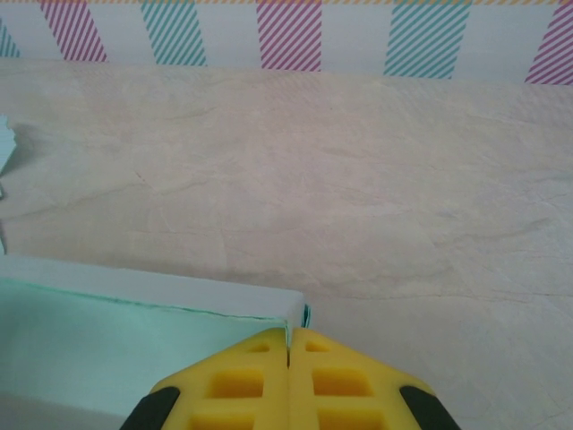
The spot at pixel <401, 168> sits 32.1 cm from the camera.
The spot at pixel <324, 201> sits 29.6 cm from the camera.
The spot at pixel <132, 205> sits 30.6 cm from the camera.
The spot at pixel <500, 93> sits 41.1 cm from the camera.
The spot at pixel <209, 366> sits 7.1 cm from the camera.
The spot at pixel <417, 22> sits 42.9 cm from the camera.
